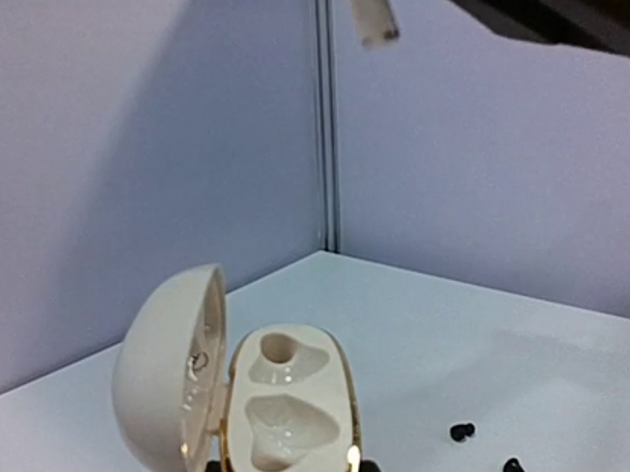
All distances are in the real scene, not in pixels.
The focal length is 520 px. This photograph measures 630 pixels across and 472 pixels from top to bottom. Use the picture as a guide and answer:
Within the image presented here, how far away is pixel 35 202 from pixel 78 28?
0.759 ft

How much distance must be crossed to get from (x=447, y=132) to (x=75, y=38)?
2.055 ft

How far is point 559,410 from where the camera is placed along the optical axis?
525 millimetres

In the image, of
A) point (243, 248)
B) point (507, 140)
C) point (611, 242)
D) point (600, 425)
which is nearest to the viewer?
point (600, 425)

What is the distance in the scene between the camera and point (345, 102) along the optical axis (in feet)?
3.285

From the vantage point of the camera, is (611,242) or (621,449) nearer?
(621,449)

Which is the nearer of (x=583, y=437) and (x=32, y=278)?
(x=583, y=437)

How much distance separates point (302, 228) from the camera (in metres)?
1.041

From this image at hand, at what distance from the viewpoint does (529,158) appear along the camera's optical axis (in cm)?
80.5

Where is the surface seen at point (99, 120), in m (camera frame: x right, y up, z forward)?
(-0.286, 0.153, 0.636)

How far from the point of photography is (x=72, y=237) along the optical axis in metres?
0.633

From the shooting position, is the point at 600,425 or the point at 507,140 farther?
the point at 507,140

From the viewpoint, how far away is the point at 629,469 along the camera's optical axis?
0.418m

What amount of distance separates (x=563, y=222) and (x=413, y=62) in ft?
1.259

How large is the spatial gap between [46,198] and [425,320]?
55.9cm

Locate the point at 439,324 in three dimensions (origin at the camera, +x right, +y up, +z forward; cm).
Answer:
(18.4, -13.0, 74.5)

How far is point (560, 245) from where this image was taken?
0.807 metres

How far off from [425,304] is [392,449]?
0.348 meters

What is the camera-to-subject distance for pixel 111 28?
0.619 m

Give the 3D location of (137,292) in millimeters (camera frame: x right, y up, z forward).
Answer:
(-264, -85, 739)

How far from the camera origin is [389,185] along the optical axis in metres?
0.992

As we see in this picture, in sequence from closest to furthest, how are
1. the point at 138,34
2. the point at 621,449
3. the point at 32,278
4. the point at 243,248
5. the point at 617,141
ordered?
the point at 621,449 → the point at 32,278 → the point at 138,34 → the point at 617,141 → the point at 243,248

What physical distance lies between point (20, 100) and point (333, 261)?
25.10 inches
